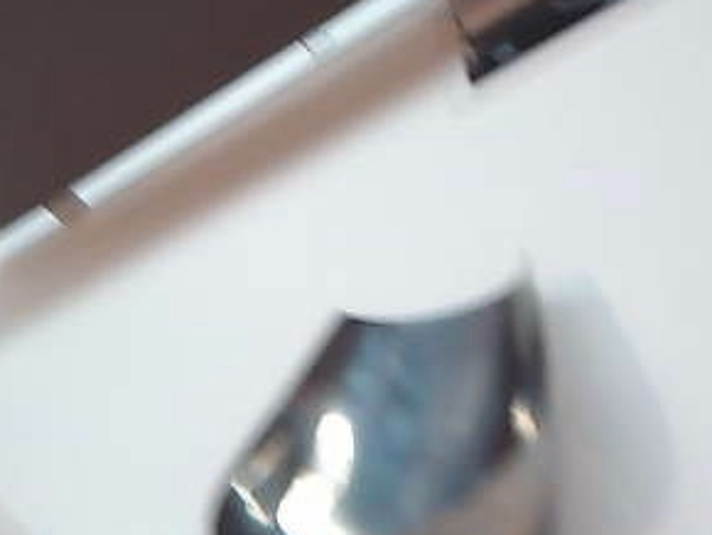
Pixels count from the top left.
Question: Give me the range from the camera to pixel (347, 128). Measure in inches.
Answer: 25.9

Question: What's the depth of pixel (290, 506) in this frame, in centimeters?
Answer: 38.5

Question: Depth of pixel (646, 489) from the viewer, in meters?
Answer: 0.362

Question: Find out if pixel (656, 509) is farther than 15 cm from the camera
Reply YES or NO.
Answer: YES

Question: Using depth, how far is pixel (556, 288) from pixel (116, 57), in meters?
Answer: 0.355

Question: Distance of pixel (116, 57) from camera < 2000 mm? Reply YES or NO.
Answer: YES

